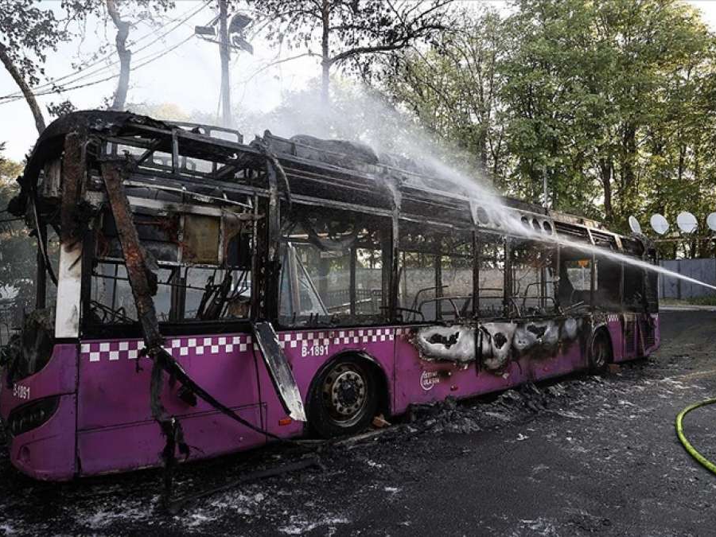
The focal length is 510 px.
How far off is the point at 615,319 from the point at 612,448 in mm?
5660

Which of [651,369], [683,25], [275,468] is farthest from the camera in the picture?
[683,25]

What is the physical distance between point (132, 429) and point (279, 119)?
1319 cm

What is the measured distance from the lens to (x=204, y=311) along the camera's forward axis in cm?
434

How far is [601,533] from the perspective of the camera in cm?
315

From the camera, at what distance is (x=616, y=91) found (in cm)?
2067

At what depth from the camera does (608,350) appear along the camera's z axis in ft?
31.5

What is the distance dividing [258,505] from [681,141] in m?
31.2

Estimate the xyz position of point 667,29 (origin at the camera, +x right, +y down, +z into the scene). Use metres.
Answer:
(14.03, -10.88, 22.03)

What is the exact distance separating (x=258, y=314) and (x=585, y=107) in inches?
713

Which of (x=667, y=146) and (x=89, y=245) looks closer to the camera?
(x=89, y=245)

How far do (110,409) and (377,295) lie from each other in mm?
2788

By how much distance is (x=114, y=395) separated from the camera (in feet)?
12.5

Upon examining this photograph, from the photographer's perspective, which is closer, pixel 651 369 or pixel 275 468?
pixel 275 468

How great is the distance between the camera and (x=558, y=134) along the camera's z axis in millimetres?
18310

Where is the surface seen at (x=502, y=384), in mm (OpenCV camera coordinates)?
(2024, 1625, 6974)

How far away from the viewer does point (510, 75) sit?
1956 centimetres

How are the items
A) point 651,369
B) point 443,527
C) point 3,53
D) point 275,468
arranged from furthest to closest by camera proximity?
point 3,53 → point 651,369 → point 275,468 → point 443,527

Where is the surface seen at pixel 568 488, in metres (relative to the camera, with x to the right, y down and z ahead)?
(1.67, 1.74, 3.90)

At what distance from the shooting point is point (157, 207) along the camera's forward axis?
160 inches

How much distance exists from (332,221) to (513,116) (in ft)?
55.2

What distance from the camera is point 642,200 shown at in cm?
2792

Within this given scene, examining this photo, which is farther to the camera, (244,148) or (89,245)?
(244,148)
